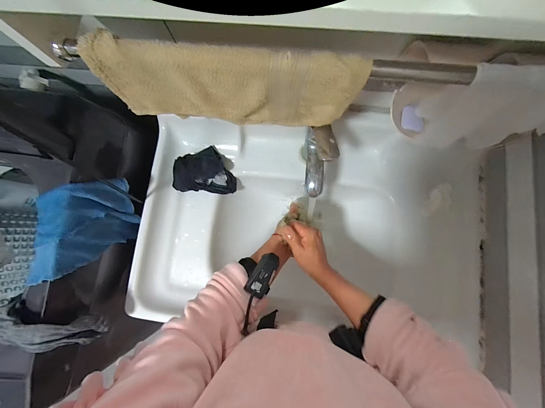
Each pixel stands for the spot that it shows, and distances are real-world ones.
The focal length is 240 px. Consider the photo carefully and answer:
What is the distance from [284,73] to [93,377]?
0.42m

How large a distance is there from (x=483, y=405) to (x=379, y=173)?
42.4 cm

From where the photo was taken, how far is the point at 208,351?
0.999ft

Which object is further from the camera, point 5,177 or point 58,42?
point 5,177

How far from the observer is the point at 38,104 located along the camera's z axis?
1.168 ft

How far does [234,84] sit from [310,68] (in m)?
0.10

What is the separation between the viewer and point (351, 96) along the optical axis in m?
0.29

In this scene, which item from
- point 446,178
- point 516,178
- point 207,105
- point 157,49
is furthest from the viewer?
point 446,178

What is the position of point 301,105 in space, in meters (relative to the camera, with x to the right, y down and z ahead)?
(0.041, -0.140, 0.336)

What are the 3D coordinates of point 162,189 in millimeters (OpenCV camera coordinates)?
(-252, -33, 542)

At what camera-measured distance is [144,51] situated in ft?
0.89

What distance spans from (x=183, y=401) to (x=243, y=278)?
17.7 cm

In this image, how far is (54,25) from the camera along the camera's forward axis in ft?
0.85

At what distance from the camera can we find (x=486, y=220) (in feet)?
1.55

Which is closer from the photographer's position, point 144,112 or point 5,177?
point 144,112

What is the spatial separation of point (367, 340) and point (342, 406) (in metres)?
0.13

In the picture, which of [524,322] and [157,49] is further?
[524,322]

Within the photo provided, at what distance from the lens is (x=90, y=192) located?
42.0cm

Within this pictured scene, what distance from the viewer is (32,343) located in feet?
1.19

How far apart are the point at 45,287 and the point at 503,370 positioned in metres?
0.77

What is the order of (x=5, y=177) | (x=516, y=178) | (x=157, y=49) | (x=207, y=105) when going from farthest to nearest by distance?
(x=5, y=177)
(x=516, y=178)
(x=207, y=105)
(x=157, y=49)

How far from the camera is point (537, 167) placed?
0.39 m

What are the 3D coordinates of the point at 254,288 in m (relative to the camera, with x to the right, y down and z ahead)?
(-0.027, 0.130, 0.363)
